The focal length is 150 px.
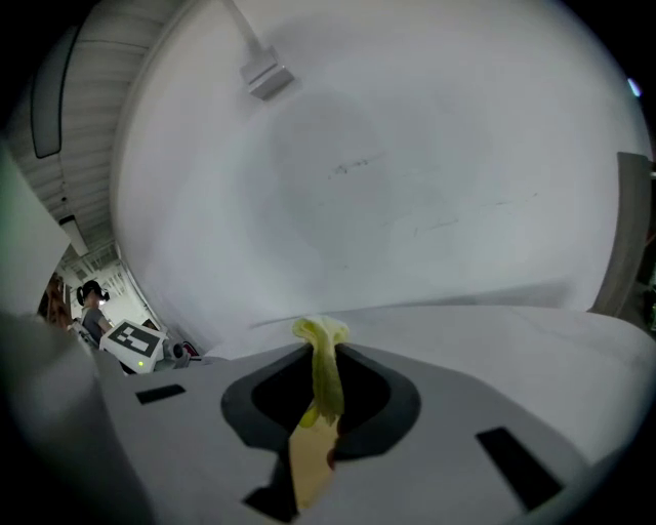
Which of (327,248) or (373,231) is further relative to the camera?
(327,248)

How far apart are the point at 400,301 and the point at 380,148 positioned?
1.037 feet

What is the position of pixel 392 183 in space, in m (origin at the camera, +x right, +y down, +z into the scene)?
(0.113, -0.143, 0.240)

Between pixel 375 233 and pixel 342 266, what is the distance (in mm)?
101

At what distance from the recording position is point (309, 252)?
0.351 meters

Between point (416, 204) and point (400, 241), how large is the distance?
0.245 feet

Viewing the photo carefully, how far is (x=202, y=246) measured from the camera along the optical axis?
0.466 meters

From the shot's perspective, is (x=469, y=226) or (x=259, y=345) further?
(x=259, y=345)

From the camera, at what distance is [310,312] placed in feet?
1.424

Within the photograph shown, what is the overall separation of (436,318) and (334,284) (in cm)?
23.2

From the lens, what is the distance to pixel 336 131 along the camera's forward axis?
0.736ft

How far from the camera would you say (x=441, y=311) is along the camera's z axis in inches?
10.50

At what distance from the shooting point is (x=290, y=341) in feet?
1.192

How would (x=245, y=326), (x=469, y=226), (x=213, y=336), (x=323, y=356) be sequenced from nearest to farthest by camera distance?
(x=323, y=356) → (x=469, y=226) → (x=245, y=326) → (x=213, y=336)

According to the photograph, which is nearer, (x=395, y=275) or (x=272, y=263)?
(x=395, y=275)

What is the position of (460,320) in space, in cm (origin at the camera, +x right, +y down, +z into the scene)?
(24.9, 10.4, 22.7)

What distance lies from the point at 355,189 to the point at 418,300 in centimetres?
27.5

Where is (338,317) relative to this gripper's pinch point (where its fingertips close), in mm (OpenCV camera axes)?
(36, 81, 274)

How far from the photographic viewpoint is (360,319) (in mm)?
346

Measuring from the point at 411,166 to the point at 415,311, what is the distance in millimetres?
281

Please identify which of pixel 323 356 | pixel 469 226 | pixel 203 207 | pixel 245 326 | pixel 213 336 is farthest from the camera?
pixel 213 336

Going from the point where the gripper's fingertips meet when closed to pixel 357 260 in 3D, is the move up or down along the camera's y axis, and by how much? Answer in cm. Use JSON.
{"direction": "up", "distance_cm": 6.1}

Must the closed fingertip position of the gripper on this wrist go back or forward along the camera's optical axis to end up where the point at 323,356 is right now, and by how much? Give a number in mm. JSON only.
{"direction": "back", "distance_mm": 21}

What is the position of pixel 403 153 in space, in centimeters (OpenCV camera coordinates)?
(12.8, -18.7, 21.1)

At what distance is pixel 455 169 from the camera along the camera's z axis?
0.635 feet

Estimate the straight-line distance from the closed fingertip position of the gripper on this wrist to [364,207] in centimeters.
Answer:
24.2

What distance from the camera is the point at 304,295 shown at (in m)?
0.413
